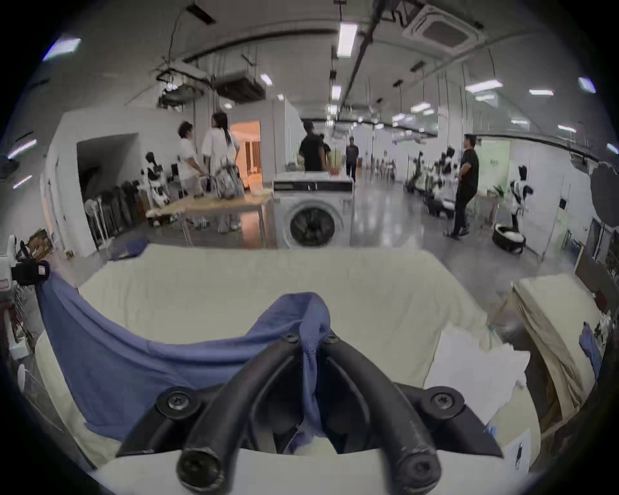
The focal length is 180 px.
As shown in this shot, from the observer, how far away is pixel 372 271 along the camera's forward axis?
0.725m

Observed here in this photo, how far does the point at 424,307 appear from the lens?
521 mm

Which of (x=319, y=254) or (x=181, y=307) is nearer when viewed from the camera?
(x=181, y=307)

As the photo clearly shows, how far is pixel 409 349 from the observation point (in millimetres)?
395

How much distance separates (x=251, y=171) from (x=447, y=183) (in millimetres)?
5994

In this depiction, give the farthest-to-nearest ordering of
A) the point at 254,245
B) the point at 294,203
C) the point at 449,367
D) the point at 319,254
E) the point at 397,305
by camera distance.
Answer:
the point at 254,245
the point at 294,203
the point at 319,254
the point at 397,305
the point at 449,367

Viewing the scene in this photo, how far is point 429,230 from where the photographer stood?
2748mm

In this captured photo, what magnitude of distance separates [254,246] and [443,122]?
6.767m

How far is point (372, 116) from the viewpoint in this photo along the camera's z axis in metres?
5.704

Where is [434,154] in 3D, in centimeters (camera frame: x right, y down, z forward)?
(428.9, -320.6, 482.9)

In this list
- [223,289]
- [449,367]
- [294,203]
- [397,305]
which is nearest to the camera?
[449,367]

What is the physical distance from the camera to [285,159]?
5.671 m

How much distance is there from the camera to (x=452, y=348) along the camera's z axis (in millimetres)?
356

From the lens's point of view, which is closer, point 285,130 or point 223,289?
point 223,289

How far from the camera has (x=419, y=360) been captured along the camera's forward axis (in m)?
0.360

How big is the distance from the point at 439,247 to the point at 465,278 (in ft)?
2.489

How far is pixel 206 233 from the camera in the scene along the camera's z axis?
2.611 m

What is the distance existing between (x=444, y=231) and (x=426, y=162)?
381.3 cm

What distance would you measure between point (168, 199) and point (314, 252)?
12.468 feet

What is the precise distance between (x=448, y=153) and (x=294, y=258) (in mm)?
4132

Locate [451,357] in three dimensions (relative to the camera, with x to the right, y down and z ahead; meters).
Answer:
(0.377, 0.293, 0.330)

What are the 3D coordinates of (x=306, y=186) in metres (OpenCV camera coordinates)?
(-0.019, -0.433, 1.257)

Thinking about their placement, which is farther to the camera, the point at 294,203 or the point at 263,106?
the point at 263,106
